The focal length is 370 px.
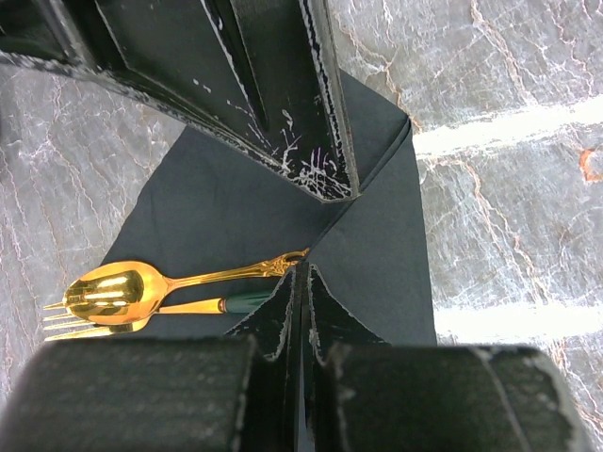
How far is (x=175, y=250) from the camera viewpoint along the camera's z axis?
8.07 inches

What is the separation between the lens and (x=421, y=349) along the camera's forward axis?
0.03 m

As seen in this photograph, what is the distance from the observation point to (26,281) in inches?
9.37

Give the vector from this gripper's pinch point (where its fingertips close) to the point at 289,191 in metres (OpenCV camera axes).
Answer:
(-0.007, -0.037, 0.038)

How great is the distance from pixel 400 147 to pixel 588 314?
0.351 feet

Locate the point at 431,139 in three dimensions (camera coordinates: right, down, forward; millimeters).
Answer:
(58, -41, 170)

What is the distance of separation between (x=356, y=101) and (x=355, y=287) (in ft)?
0.29

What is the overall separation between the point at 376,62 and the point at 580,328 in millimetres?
149

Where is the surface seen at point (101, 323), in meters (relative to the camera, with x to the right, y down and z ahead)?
(-0.114, 0.053, 0.202)

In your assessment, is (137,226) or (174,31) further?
(137,226)

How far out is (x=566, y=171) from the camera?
0.512ft

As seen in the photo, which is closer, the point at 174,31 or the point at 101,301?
the point at 174,31

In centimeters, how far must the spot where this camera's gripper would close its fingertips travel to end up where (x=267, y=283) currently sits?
4.5

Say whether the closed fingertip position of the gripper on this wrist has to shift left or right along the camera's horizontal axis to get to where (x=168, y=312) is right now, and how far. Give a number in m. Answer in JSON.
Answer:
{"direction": "left", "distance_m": 0.075}

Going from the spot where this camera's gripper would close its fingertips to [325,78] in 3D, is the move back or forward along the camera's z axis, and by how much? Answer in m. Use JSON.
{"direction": "back", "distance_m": 0.056}

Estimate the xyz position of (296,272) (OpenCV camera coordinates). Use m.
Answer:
(-0.004, 0.017, 0.139)

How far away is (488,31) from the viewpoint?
16.4 cm

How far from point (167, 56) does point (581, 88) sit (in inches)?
6.46

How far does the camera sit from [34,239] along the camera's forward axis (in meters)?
0.24

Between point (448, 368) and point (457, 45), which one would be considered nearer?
point (448, 368)

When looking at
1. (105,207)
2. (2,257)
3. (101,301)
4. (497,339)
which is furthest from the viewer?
(2,257)

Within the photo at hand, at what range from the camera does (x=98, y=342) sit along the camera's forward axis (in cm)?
3.5

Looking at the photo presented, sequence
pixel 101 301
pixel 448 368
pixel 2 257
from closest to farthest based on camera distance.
pixel 448 368
pixel 101 301
pixel 2 257

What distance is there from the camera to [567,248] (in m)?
0.16

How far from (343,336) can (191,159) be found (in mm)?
154

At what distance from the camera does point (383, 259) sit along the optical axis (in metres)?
0.17

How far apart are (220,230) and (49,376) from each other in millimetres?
168
